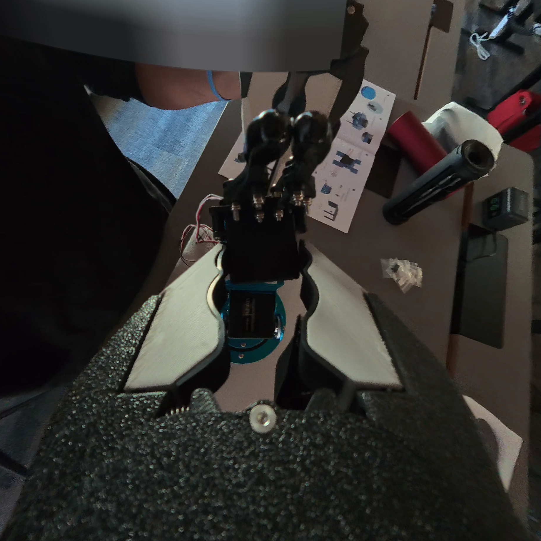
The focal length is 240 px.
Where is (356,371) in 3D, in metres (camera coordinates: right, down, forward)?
(0.024, 0.028, 0.066)

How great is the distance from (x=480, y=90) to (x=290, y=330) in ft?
10.868

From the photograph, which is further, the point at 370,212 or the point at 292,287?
the point at 370,212

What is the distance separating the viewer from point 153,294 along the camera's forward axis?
1.293 feet

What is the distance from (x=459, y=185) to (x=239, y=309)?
395 millimetres

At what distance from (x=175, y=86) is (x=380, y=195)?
1.410 feet

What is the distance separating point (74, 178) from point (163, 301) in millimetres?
265

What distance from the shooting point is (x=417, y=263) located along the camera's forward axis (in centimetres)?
49.5

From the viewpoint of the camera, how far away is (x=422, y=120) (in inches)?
23.33

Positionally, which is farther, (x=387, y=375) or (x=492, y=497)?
(x=387, y=375)

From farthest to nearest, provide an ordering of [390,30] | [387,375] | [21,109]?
[390,30]
[21,109]
[387,375]

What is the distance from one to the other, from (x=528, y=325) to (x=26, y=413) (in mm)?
1992

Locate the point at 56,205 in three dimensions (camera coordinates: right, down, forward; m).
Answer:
(-0.222, -0.067, 0.240)

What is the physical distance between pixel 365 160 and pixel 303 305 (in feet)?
1.160

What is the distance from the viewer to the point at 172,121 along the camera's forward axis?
5.550ft

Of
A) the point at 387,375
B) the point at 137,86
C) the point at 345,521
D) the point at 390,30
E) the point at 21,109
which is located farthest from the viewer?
the point at 390,30

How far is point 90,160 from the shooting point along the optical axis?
27.1 centimetres

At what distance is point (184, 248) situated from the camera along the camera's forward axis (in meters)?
0.419

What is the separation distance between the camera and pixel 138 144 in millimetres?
1607

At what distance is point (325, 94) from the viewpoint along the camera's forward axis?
0.169m

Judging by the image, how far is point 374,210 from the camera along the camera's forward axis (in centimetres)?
50.7

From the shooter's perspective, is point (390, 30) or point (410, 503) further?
point (390, 30)

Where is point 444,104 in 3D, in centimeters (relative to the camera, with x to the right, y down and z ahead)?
(79.9, -76.4, 109.6)
